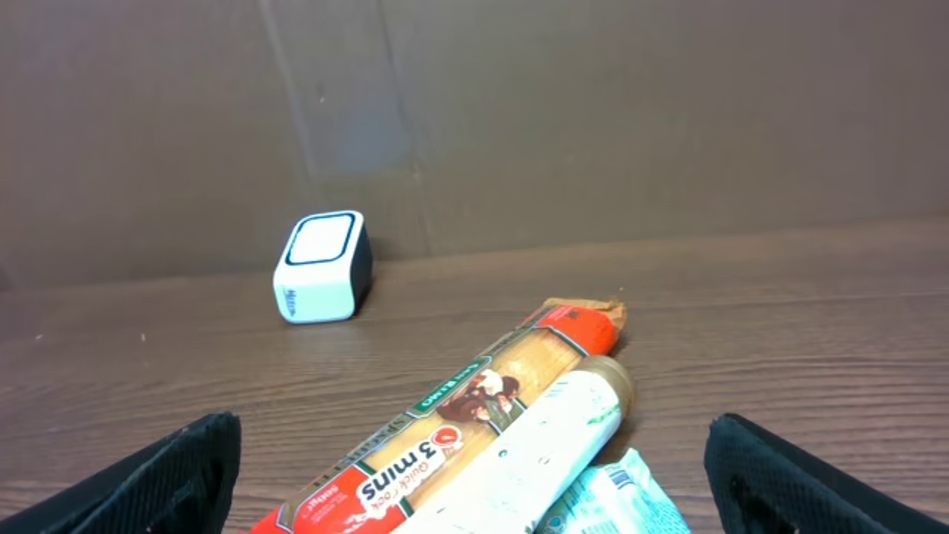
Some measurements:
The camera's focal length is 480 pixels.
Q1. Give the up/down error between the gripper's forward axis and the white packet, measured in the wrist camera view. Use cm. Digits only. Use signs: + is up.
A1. -15.1

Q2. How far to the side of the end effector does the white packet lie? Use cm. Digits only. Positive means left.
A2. -7.7

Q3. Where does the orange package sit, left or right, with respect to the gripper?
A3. left

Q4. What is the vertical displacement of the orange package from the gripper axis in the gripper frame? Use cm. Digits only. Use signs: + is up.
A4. -15.4

